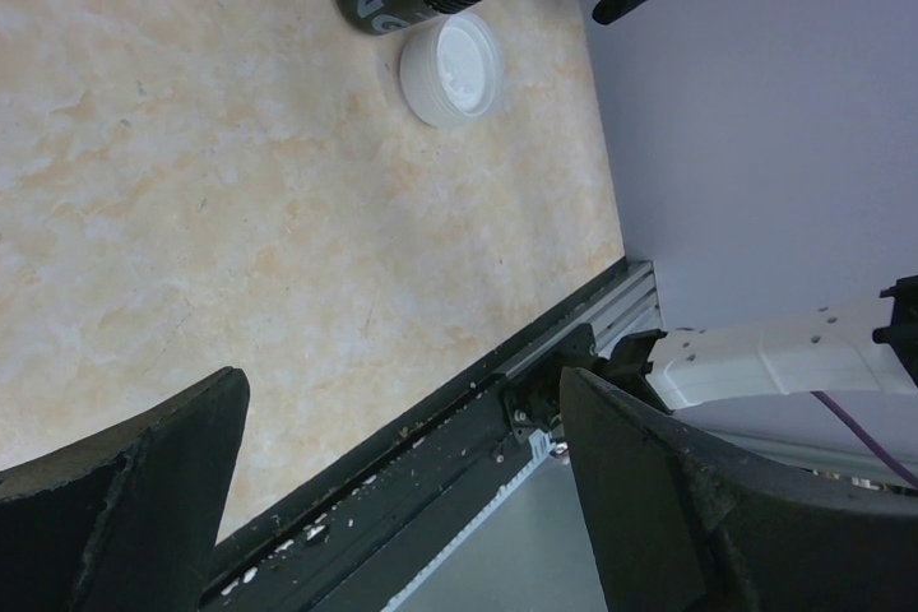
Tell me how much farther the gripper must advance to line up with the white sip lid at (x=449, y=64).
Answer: I'd say 40cm.
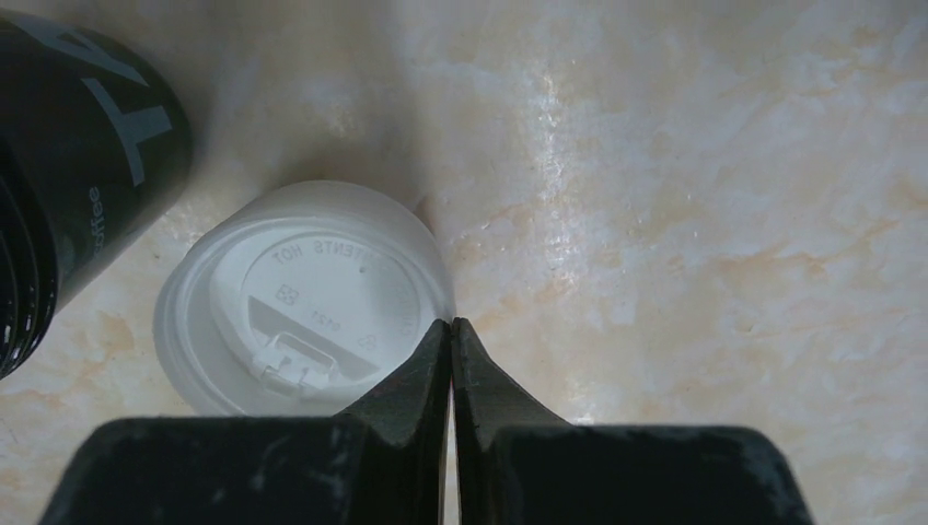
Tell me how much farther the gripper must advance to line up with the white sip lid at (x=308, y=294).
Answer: I'd say 1cm.
